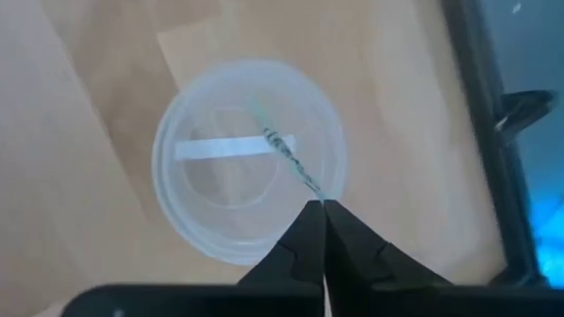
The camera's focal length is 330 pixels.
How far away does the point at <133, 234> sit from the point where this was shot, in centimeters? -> 19.7 cm
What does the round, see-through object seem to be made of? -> It seems to be made of clear plastic.
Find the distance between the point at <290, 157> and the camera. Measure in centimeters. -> 23.3 cm
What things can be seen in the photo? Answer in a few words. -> Round clear container, white strip, thin green strip, black gripper, wooden surface, black-framed object
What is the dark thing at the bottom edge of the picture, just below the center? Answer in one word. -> Gripper
